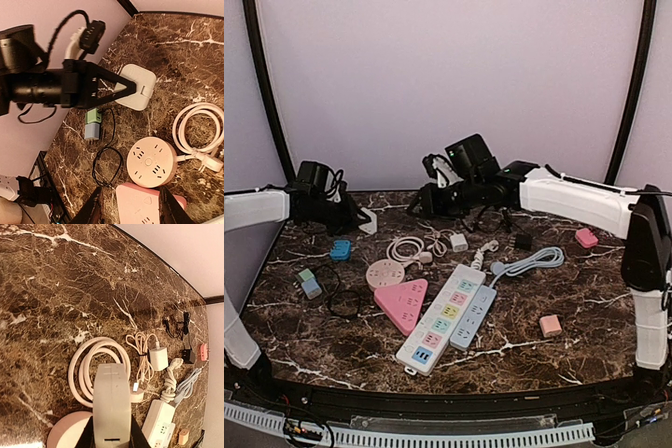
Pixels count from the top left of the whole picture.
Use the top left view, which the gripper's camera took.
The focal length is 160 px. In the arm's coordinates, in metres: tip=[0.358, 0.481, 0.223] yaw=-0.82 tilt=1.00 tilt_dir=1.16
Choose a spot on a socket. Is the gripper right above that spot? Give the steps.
Socket: at (151, 164)
Where the gripper would land: (194, 182)
Offset right in the picture ≈ -0.074 m
Offset up in the picture ≈ 0.041 m
Picture right, in the arm's axes = (cos(yaw), sin(yaw)) = (cos(-0.82), sin(-0.82)) = (0.682, -0.731)
Picture up, in the arm's axes = (-sin(yaw), cos(yaw)) = (0.731, 0.682)
Move = offset right × picture right + offset up × picture up = -0.074 × (0.682, -0.731) + 0.041 × (0.731, 0.682) = (-0.020, 0.082) m
Goal = tip + move = (0.358, 0.481) + (-0.020, 0.082) = (0.338, 0.563) m
Distance to move = √((-0.020)² + 0.082²) = 0.084 m
Lined up (within 0.02 m)? 0.084 ≥ 0.02, so no
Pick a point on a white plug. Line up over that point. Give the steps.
White plug: at (139, 101)
Where the gripper would land: (194, 182)
Offset right in the picture ≈ -0.048 m
Offset up in the picture ≈ 0.127 m
Picture right, in the arm's axes = (cos(yaw), sin(yaw)) = (cos(-0.82), sin(-0.82)) = (0.682, -0.731)
Picture up, in the arm's axes = (-sin(yaw), cos(yaw)) = (0.731, 0.682)
Move = offset right × picture right + offset up × picture up = -0.048 × (0.682, -0.731) + 0.127 × (0.731, 0.682) = (0.060, 0.122) m
Goal = tip + move = (0.358, 0.481) + (0.060, 0.122) = (0.418, 0.603) m
Distance to move = √(0.060² + 0.122²) = 0.136 m
Lined up before moving (within 0.02 m)? 0.136 ≥ 0.02, so no
